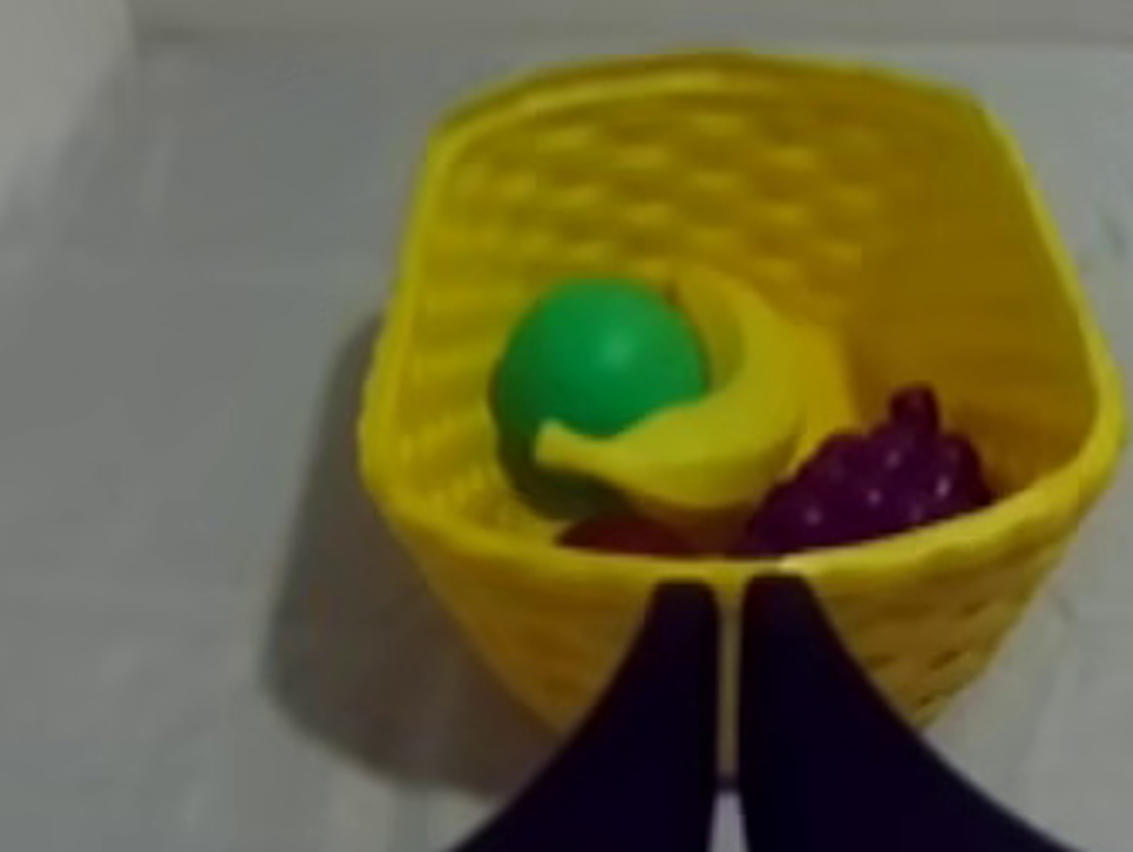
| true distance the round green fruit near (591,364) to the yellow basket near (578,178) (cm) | 8.7 |
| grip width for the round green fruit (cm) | 6.4 |
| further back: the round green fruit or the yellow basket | yellow basket |
